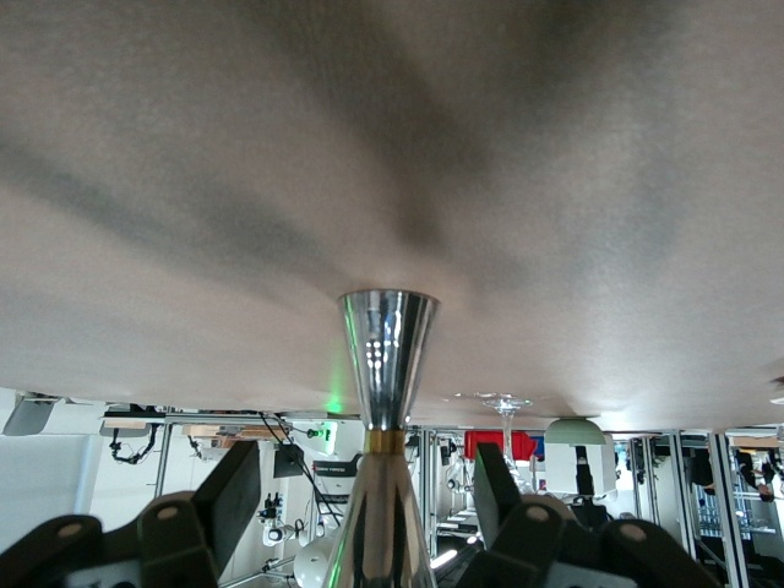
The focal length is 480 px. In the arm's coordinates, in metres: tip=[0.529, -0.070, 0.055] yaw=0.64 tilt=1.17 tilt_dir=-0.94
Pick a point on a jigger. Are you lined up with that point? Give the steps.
Jigger: at (386, 355)
Where the gripper would land if it went straight down: (366, 478)
Error right in the picture ≈ 0.007 m
Error up in the picture ≈ 0.002 m
Picture right, in the arm's axes = (cos(yaw), sin(yaw)) = (cos(0.64), sin(0.64)) = (0.802, 0.597)
Picture up, in the arm's axes = (-sin(yaw), cos(yaw)) = (-0.597, 0.802)
Move = error right × picture right + error up × picture up = 0.007 × (0.802, 0.597) + 0.002 × (-0.597, 0.802) = (0.004, 0.006) m
Target = tip + move = (0.529, -0.070) + (0.004, 0.006) = (0.533, -0.064) m
Length of the move = √(0.004² + 0.006²) = 0.007 m
Lined up (within 0.02 m)? 0.007 < 0.02, so yes
